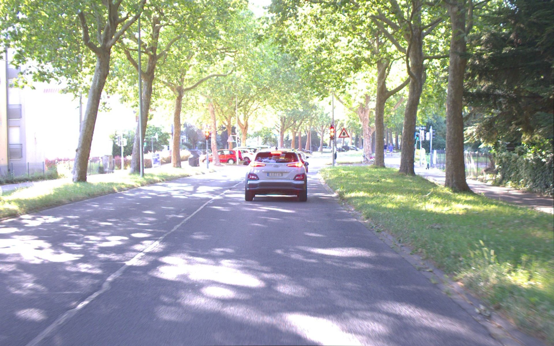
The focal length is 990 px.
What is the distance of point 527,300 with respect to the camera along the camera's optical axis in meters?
8.89

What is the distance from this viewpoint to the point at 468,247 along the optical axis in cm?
1257

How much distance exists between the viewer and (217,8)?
2004 inches

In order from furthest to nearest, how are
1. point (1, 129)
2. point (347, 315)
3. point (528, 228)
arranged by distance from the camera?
1. point (1, 129)
2. point (528, 228)
3. point (347, 315)

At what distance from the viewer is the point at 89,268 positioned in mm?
12281

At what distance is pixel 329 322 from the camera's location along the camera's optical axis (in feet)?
28.5

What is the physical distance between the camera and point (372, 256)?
13716mm

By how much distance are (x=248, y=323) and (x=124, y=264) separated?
4.54m

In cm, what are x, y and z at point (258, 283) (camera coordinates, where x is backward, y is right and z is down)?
(-1094, -19, 125)

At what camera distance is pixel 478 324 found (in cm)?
851

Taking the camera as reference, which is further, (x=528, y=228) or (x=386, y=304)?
(x=528, y=228)

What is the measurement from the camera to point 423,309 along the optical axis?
9297 millimetres

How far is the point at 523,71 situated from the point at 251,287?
23527 millimetres

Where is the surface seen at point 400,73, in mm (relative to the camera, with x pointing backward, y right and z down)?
(-67575, 8587, -6492)

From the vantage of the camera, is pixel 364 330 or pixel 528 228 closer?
pixel 364 330

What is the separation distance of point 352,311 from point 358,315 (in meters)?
0.30

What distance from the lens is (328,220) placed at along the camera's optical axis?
67.0ft

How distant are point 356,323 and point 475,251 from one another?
4.40 meters

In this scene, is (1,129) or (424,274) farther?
(1,129)

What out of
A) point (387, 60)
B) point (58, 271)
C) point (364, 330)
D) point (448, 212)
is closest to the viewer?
point (364, 330)

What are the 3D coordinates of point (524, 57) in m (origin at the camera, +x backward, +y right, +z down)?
(-31.48, 7.93, -3.54)

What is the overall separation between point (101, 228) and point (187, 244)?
3539mm

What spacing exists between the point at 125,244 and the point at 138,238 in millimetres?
1309
